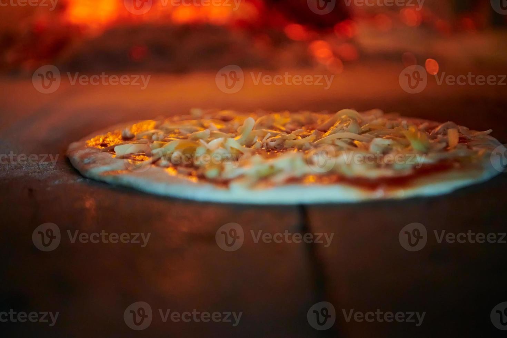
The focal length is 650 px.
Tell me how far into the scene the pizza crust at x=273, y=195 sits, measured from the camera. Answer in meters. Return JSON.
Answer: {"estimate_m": 0.418}
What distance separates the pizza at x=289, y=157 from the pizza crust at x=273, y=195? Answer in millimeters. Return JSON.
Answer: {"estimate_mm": 33}
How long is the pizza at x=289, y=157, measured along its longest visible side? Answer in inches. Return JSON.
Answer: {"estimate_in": 12.1}
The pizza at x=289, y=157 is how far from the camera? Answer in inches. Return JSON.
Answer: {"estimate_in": 17.2}
